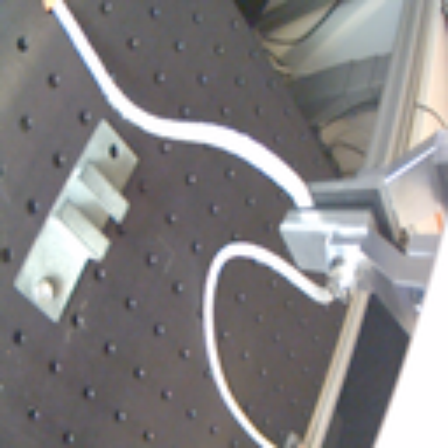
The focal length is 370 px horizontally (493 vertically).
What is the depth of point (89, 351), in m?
0.207
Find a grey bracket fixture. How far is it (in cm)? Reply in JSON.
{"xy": [47, 271], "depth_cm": 18.9}
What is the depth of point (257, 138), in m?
0.286
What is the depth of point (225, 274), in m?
0.269
